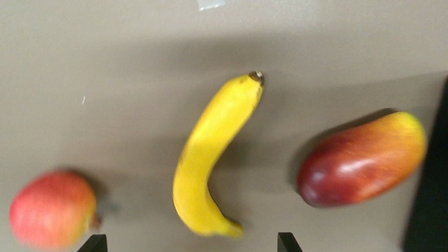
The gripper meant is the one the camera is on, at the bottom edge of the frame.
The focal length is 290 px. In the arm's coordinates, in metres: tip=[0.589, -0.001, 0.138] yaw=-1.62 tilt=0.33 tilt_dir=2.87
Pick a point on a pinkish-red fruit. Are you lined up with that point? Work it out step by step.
Pinkish-red fruit: pixel (53, 210)
Going straight down, the gripper lands at: (209, 151)
Gap right in the picture ≈ -0.148 m
Gap up in the picture ≈ -0.053 m
Picture right, in the arm's axes = (cos(yaw), sin(yaw)) = (cos(-1.62), sin(-1.62)) = (-0.049, -0.999)
Picture up, in the arm's axes = (-sin(yaw), cos(yaw)) = (0.999, -0.049)
Move = gap right × picture right + gap up × picture up = -0.148 × (-0.049, -0.999) + (-0.053) × (0.999, -0.049) = (-0.046, 0.150) m
New position = tip + move = (0.589, -0.001) + (-0.046, 0.150) = (0.543, 0.149) m
Distance to move = √((-0.046)² + 0.150²) = 0.157 m
Lined up (within 0.02 m)? 0.157 ≥ 0.02, so no
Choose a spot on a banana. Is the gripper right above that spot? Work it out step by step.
Banana: pixel (210, 161)
Going straight down, the gripper lands at: (209, 151)
Gap right in the picture ≈ 0.001 m
Gap up in the picture ≈ -0.011 m
Picture right, in the arm's axes = (cos(yaw), sin(yaw)) = (cos(-1.62), sin(-1.62)) = (-0.049, -0.999)
Picture up, in the arm's axes = (-sin(yaw), cos(yaw)) = (0.999, -0.049)
Move = gap right × picture right + gap up × picture up = 0.001 × (-0.049, -0.999) + (-0.011) × (0.999, -0.049) = (-0.011, 0.000) m
New position = tip + move = (0.589, -0.001) + (-0.011, 0.000) = (0.578, -0.001) m
Distance to move = √((-0.011)² + 0.000²) = 0.011 m
Lined up (within 0.02 m)? 0.011 < 0.02, so yes
